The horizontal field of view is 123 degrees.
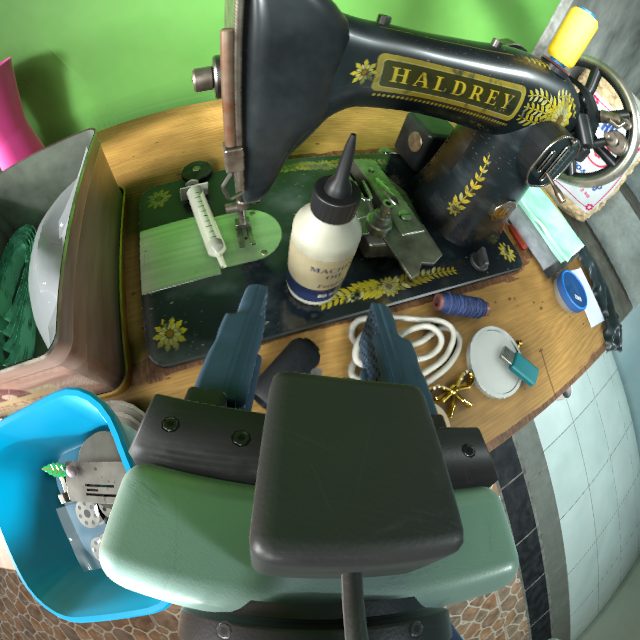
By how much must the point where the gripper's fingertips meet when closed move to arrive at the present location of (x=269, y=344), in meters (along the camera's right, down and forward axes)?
(-0.033, 0.019, 0.045)

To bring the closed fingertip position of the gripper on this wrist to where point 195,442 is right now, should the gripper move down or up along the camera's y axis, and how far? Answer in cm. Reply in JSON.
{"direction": "down", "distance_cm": 3.0}

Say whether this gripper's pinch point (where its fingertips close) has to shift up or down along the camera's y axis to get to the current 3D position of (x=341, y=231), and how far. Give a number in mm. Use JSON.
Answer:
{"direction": "up", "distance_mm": 44}

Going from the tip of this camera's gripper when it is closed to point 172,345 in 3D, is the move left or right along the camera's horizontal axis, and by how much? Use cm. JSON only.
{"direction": "left", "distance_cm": 9.9}

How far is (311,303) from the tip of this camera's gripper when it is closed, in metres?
0.052

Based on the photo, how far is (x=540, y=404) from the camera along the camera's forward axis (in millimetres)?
218

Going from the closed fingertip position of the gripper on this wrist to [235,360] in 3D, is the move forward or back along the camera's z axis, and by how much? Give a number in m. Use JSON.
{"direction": "back", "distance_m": 0.060}

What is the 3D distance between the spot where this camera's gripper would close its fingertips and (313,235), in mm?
43

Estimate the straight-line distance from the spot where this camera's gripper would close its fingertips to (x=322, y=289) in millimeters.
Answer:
36

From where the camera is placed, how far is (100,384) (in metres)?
0.149

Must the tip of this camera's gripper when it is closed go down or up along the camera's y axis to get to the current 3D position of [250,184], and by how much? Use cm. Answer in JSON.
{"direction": "up", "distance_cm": 7.6}

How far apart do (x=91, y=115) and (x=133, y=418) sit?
0.425 meters

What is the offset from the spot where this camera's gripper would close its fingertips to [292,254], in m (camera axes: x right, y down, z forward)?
(-0.014, -0.037, 0.015)

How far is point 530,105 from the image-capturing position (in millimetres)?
129

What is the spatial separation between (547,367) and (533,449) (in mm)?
1132

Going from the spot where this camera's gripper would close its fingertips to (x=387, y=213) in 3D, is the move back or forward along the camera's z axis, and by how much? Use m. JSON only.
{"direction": "forward", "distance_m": 0.045}

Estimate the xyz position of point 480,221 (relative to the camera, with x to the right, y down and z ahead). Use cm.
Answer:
(14.9, -9.1, 23.8)

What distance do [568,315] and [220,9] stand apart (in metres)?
0.571

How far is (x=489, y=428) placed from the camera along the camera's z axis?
7.98 inches

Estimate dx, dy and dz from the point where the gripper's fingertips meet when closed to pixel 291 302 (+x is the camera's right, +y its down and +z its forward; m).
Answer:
(-0.018, -0.010, 0.054)
